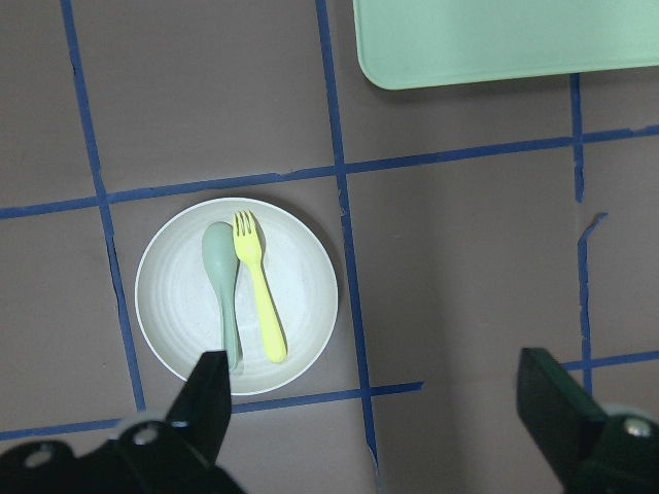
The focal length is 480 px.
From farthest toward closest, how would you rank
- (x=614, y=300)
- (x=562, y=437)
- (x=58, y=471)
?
(x=614, y=300) → (x=562, y=437) → (x=58, y=471)

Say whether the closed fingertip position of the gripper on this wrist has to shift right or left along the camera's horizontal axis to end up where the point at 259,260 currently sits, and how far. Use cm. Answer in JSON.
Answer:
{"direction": "left", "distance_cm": 8.8}

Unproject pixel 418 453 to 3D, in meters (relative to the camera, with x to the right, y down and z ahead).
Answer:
(0.087, 0.225, 0.521)

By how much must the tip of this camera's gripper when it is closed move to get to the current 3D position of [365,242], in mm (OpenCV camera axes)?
(16, -42, 329)

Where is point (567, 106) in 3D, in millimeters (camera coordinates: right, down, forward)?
(225, -136, 471)

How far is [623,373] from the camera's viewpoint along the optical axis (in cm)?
51.1

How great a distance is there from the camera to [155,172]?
1.556 ft

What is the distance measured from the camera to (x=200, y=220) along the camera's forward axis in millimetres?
472

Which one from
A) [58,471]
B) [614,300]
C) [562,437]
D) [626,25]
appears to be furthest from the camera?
[614,300]

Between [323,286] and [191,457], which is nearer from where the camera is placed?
[191,457]

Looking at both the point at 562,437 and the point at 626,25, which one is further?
the point at 626,25

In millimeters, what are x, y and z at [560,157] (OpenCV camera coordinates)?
(221, -87, 478)

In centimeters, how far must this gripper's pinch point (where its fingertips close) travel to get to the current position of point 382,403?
37.8

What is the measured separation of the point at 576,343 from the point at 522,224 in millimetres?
140

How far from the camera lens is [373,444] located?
518 millimetres

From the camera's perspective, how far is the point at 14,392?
0.50 metres

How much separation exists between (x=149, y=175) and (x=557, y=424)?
0.45 meters

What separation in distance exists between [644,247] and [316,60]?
1.249 feet

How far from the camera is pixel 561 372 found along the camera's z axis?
0.415 feet

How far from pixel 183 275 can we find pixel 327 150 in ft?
0.63

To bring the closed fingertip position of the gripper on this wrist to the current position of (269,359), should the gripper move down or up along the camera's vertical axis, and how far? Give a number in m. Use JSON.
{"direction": "down", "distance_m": 0.079}

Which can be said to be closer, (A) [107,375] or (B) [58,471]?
(B) [58,471]

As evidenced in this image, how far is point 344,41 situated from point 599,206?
302 millimetres

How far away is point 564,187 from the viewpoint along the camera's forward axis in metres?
0.48

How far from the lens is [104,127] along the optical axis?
466 mm

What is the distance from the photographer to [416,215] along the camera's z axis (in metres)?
0.48

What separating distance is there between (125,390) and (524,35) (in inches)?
21.15
